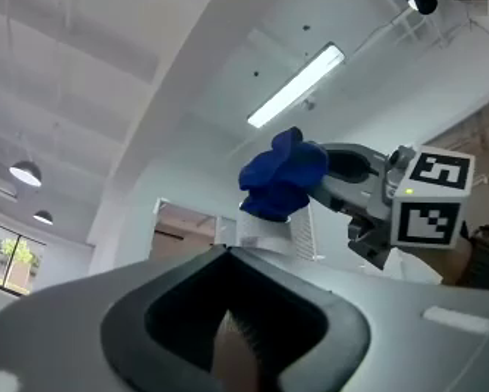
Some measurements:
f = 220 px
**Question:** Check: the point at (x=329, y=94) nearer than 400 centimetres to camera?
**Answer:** Yes

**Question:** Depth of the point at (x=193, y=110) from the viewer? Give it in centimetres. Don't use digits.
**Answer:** Three hundred eighteen centimetres

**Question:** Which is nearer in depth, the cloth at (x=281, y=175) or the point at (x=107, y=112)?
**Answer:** The cloth at (x=281, y=175)

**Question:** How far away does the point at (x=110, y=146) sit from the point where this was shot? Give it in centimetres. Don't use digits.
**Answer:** Three hundred fifty-four centimetres

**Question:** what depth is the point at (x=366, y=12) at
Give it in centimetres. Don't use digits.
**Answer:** One hundred seventy-two centimetres

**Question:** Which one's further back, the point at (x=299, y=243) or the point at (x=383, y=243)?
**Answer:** The point at (x=299, y=243)

